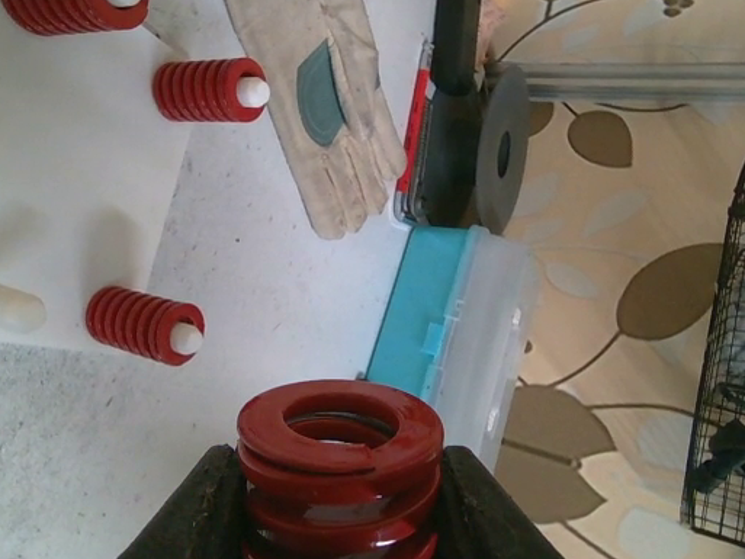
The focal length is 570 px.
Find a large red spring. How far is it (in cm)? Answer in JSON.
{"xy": [340, 456], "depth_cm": 7.8}
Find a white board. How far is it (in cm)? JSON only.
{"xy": [37, 179], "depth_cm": 24.2}
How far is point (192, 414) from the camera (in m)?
0.378
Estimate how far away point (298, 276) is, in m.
0.459
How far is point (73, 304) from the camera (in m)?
0.267
